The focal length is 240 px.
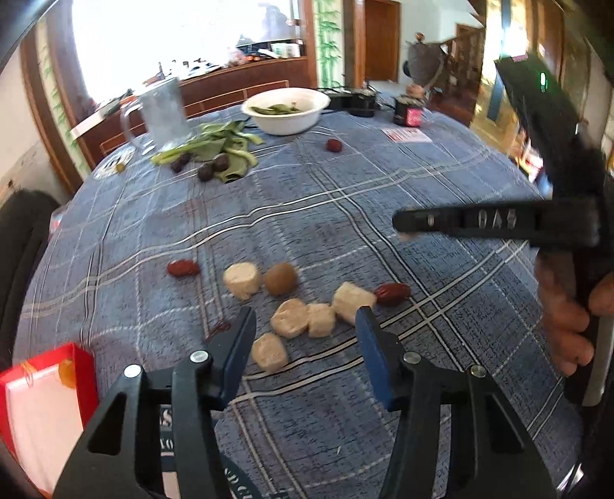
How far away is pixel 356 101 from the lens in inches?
15.58

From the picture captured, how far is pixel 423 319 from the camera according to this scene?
0.518ft

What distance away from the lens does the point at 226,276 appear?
0.17 m

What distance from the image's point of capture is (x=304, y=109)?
0.38 m

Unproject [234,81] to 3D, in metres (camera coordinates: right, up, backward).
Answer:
(-0.296, 0.726, -0.777)

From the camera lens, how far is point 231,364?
7.6 cm

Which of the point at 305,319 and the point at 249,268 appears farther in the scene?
the point at 249,268

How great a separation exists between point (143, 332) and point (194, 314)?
0.175 ft

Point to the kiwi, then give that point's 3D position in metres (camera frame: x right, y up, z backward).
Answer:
[281,279], at (-0.017, -0.019, -0.172)

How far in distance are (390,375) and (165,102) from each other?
456 mm

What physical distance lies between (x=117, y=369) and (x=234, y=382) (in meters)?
0.16

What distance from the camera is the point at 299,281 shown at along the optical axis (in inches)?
7.28

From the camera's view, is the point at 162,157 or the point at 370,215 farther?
the point at 162,157

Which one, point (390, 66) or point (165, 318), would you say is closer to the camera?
point (165, 318)

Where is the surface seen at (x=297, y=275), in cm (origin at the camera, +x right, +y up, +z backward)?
(-0.5, -1.7, -18.9)

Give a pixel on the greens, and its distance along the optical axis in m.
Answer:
(223, 144), 0.327 m

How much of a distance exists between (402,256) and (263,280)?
0.398 feet

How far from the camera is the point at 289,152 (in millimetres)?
311

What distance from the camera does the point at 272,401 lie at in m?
0.13
